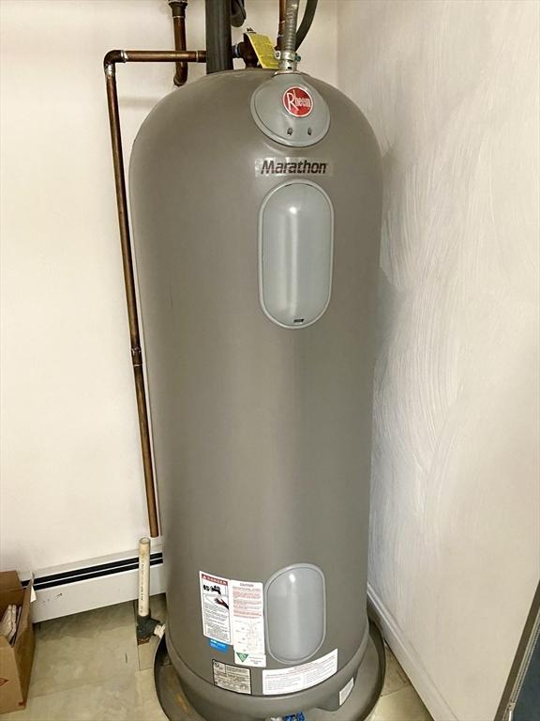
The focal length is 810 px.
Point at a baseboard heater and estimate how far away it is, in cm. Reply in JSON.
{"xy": [92, 584], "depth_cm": 286.8}
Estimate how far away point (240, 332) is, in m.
1.975
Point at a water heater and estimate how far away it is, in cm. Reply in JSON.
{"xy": [261, 388], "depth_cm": 201.3}
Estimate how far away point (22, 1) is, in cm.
233.0
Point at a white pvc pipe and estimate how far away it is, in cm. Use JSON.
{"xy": [144, 576], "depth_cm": 274.0}
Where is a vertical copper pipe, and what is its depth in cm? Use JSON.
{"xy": [126, 241], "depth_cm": 240.9}
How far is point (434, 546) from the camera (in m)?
2.386
